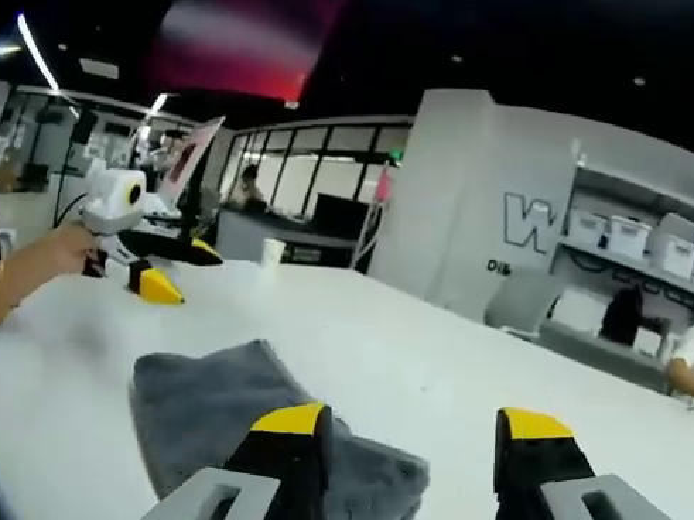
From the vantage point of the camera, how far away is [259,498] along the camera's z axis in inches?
2.03

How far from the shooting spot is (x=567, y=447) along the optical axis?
57mm

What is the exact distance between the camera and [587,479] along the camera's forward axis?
40mm

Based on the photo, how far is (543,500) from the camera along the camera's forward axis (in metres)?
0.04
